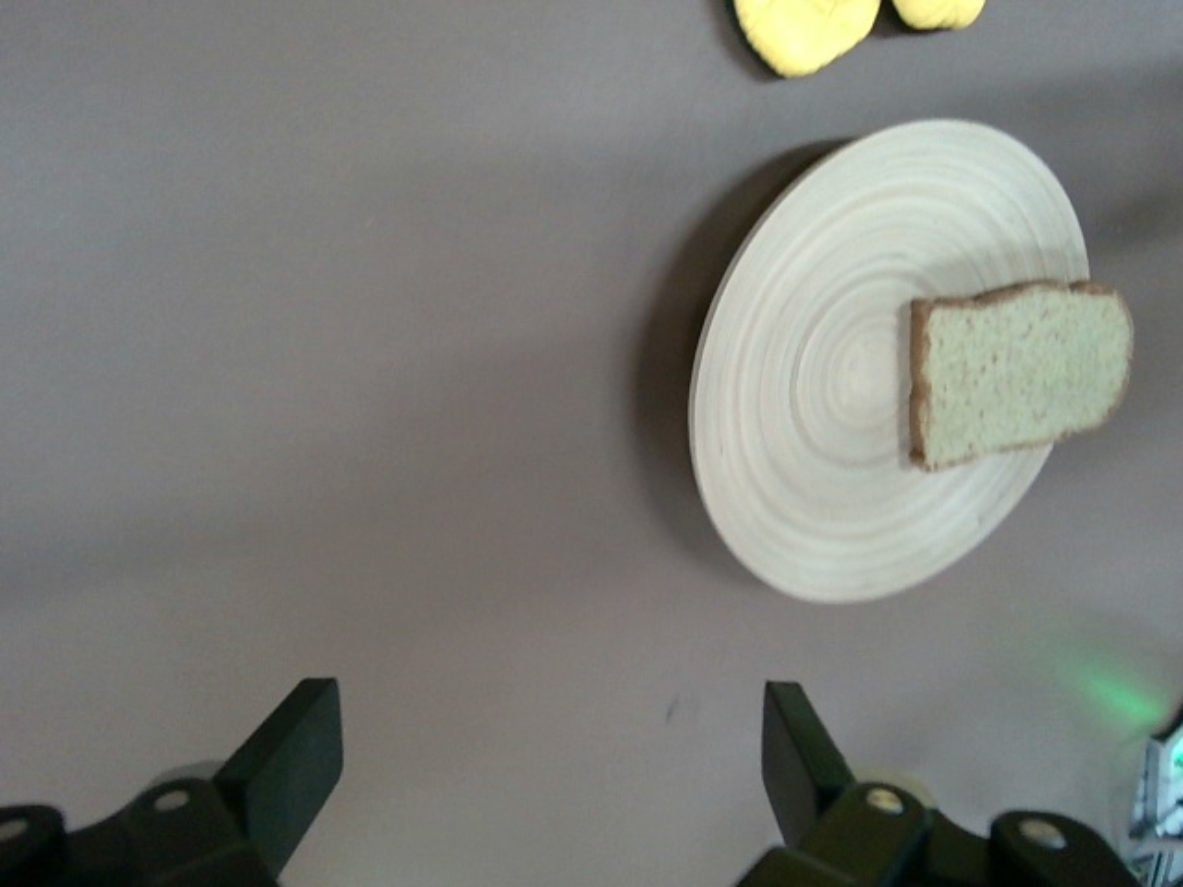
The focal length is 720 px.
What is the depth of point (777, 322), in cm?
41.8
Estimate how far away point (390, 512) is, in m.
0.391
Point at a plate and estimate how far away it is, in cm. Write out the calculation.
Position in the image: (930, 207)
Opposite edges: (830, 600), (933, 121)
Span in the image = √((933 − 830)² + (600 − 121)²) = 490 px
Actual span ≈ 29.5 cm
Distance from the camera = focal length × actual span ÷ span in the image = 720 × 29.5 ÷ 490 = 43.3 cm
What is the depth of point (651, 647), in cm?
48.9
